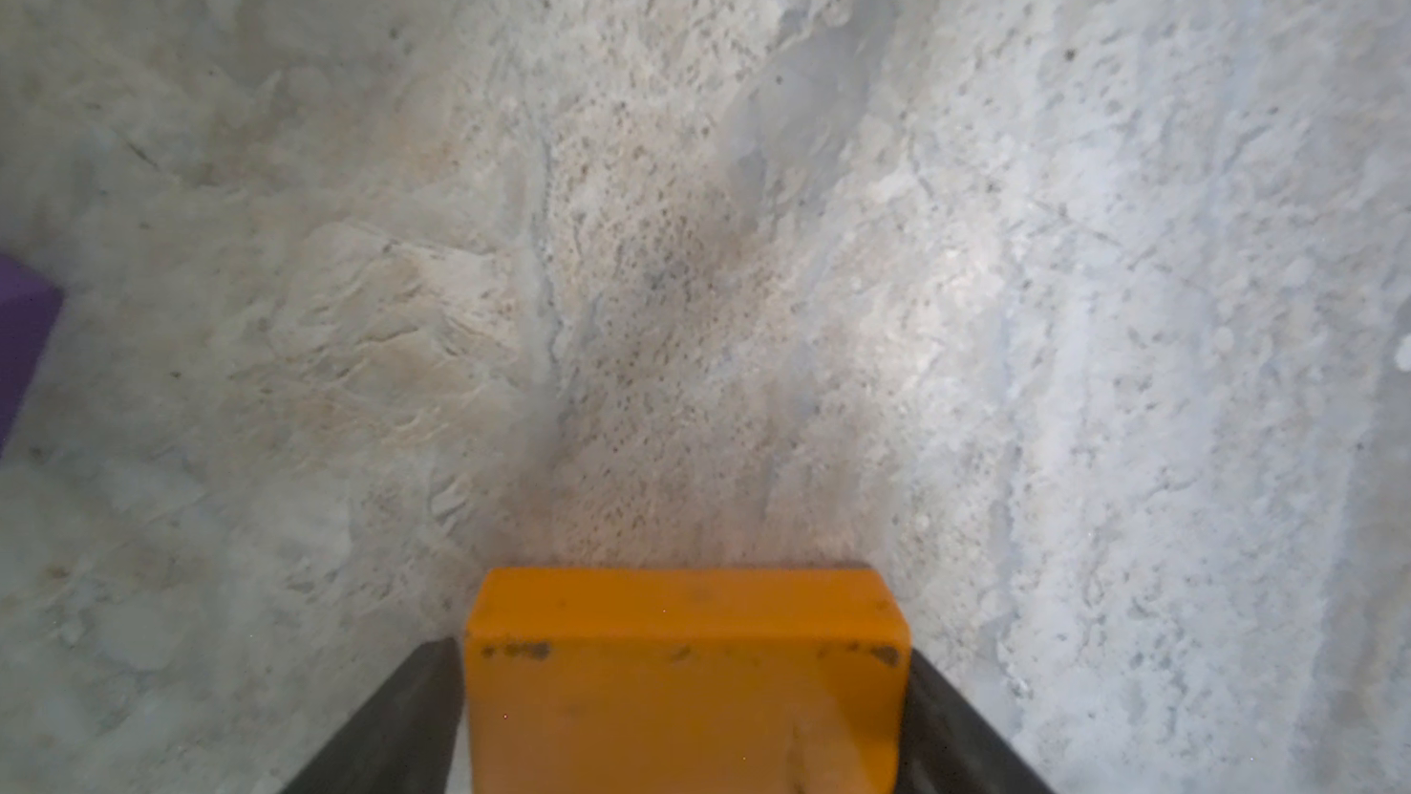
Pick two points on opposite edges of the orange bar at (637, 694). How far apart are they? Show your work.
True size ≈ 5.6 cm
Edges: (467, 694), (903, 694)
Apparent size = 903 - 467 = 436 px
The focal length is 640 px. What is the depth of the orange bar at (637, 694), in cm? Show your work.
Distance = focal length * true size / apparent size = 640 * 5.6 / 436 = 8.2 cm
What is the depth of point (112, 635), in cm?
9.5
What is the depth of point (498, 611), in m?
0.08
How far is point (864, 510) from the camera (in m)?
0.09
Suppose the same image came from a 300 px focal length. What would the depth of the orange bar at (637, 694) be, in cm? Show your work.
Distance = focal length * true size / apparent size = 300 * 5.6 / 436 = 3.9 cm
